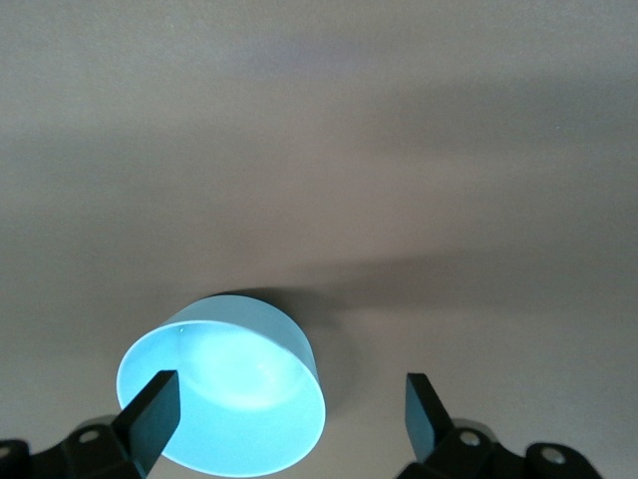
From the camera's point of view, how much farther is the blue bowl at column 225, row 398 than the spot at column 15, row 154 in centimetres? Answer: 6.0 cm
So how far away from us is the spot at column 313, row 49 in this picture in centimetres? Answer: 18.3 cm
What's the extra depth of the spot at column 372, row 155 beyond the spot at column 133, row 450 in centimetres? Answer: 8.9 cm
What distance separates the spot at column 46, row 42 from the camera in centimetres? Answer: 18.9 cm
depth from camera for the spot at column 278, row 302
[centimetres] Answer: 24.2 cm
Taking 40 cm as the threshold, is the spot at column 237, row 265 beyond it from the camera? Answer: no
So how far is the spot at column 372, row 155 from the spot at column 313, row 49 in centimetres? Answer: 5.8 cm
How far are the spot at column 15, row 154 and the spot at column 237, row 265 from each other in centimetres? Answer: 13.8 cm
